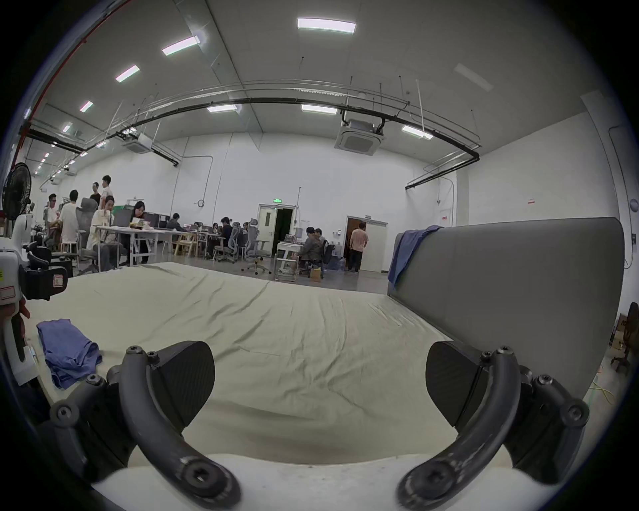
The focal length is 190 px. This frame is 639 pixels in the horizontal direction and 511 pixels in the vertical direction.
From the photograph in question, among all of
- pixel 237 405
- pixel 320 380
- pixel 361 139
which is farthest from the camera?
pixel 361 139

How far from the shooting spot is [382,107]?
4.083 metres

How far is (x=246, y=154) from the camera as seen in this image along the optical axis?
6.853 metres

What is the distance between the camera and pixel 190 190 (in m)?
6.777

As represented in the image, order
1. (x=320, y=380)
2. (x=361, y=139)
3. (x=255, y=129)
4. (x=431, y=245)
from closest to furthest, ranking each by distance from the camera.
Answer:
(x=320, y=380) < (x=431, y=245) < (x=361, y=139) < (x=255, y=129)

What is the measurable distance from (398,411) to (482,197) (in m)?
8.184

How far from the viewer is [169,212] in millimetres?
6747

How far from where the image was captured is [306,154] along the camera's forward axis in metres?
6.981

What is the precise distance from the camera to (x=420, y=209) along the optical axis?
7.300 meters

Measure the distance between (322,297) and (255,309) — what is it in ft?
1.584

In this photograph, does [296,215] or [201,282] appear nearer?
[201,282]

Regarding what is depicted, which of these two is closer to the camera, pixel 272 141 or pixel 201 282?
pixel 201 282

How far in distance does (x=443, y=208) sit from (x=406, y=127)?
12.543 ft

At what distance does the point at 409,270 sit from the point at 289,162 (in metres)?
7.245

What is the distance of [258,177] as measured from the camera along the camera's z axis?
274.02 inches

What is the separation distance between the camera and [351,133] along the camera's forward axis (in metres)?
3.518

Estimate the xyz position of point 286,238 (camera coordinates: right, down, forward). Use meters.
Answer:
(-0.857, -0.445, 4.807)

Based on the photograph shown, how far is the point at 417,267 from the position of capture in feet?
3.335

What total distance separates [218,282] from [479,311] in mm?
1354

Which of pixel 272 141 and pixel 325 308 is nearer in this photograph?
pixel 325 308

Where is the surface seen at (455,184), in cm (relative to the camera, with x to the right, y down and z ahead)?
(553.2, -287.3, 602.6)

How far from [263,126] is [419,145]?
632.7 centimetres

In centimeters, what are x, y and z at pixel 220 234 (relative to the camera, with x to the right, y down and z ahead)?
(-278.5, -60.7, 483.1)
